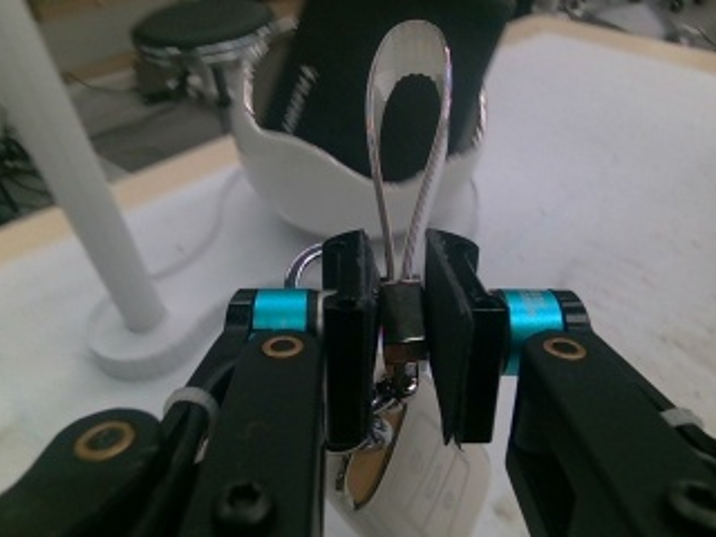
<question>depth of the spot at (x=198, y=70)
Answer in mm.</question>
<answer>Roughly 1011 mm.</answer>
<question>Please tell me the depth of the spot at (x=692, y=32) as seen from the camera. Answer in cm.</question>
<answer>Estimated at 222.3 cm.</answer>
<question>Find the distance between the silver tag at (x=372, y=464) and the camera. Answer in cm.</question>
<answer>Roughly 9.6 cm from the viewpoint.</answer>
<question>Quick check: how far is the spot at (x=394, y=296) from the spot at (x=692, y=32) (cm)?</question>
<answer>283.8 cm or so.</answer>
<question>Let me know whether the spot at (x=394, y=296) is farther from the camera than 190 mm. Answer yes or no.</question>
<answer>No</answer>
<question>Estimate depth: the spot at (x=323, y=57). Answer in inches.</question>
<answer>Looks like 9.3 in.</answer>
